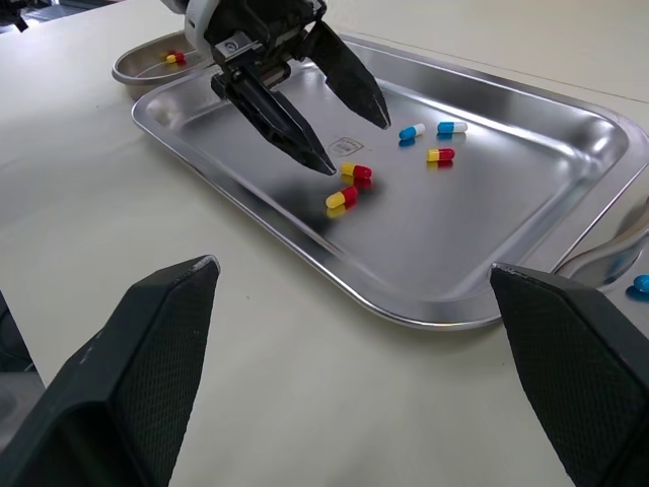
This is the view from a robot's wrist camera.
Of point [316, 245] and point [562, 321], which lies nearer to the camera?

point [562, 321]

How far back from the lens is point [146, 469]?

6.2 centimeters

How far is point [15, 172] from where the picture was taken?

29.9 centimeters

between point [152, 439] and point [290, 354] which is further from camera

point [290, 354]

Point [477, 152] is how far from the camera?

25.6 centimeters

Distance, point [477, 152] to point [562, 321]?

20.5 centimeters

